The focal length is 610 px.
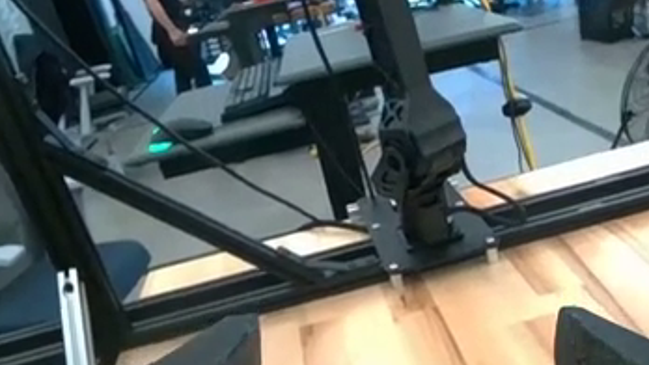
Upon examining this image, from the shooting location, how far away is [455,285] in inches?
24.14

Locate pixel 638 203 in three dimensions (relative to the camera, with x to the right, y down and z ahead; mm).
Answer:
(352, 24, 656)

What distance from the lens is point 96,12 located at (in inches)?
194.31

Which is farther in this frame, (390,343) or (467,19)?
(467,19)

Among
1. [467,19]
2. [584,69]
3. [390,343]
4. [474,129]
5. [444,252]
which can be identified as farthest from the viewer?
[584,69]

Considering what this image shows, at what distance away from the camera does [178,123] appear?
4.234ft

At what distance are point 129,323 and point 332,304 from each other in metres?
0.222

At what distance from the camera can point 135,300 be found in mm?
716

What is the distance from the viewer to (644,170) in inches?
27.73

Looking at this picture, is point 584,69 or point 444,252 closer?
point 444,252

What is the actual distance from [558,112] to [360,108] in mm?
2752

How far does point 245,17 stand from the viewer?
3711 millimetres

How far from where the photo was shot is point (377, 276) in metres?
0.654

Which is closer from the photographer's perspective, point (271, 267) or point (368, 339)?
point (368, 339)

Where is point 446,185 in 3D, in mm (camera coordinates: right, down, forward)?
(151, 4, 740)

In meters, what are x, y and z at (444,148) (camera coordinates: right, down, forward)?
(0.121, -0.034, 0.603)

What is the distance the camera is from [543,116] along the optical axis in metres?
3.635

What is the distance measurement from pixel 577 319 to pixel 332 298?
0.566 metres

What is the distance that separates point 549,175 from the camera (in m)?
0.792

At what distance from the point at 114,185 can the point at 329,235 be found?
27.8 centimetres

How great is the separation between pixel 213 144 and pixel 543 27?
5220 millimetres

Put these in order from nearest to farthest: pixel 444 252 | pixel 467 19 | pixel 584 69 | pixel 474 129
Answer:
pixel 444 252, pixel 467 19, pixel 474 129, pixel 584 69

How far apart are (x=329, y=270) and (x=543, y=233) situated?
241 millimetres
